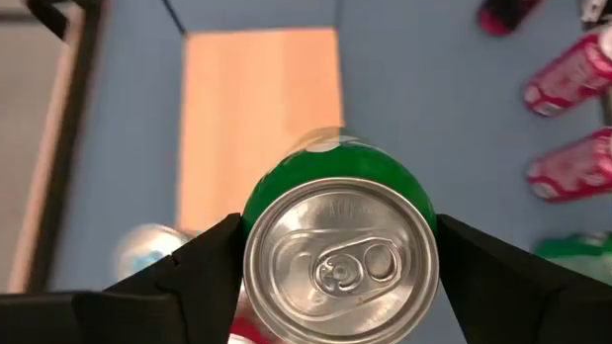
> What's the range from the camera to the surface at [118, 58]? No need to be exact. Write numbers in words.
Forty-six centimetres
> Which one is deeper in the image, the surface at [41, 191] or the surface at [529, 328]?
The surface at [41, 191]
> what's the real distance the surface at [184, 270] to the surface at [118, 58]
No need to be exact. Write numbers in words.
Forty-nine centimetres
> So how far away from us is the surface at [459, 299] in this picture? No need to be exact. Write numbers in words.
Nine centimetres
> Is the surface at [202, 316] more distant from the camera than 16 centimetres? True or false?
False
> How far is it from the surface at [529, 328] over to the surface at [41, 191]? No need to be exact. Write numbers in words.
Fifty centimetres
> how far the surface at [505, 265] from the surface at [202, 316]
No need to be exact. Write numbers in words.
Seven centimetres
